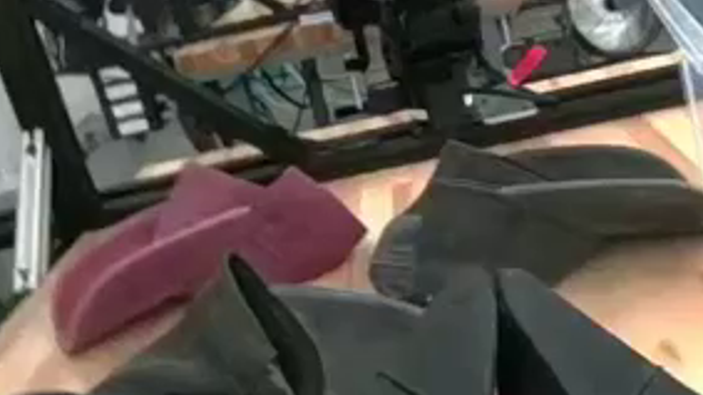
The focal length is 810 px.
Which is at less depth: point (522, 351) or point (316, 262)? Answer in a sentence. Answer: The closer one is point (522, 351).
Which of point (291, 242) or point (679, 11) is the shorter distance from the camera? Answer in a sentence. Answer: Point (679, 11) is nearer.
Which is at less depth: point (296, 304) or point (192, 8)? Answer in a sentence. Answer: The closer one is point (296, 304).
